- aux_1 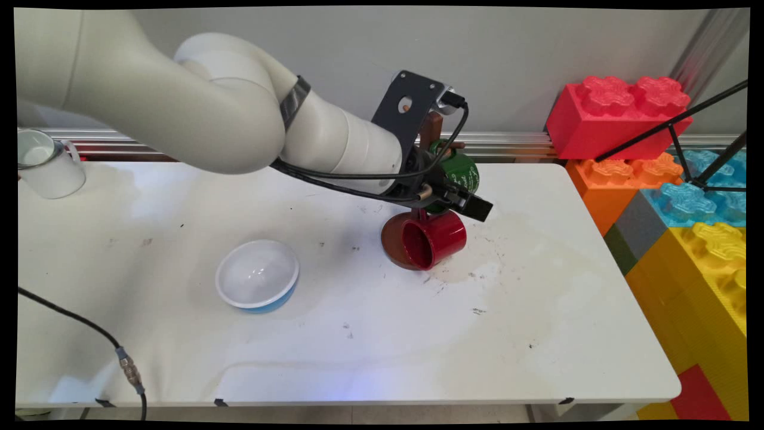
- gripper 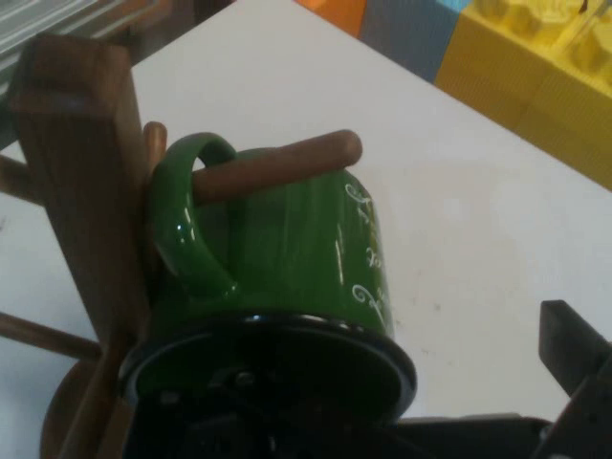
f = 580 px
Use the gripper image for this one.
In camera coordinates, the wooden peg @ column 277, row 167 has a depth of 148 mm.
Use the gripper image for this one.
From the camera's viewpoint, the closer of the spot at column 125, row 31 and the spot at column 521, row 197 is the spot at column 521, row 197.
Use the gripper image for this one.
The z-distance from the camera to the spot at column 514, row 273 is 490 mm.
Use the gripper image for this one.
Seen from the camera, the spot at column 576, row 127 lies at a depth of 931 mm.
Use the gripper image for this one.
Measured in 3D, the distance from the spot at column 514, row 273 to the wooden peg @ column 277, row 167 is 392 mm.
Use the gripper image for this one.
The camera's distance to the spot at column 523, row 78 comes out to 941 mm.
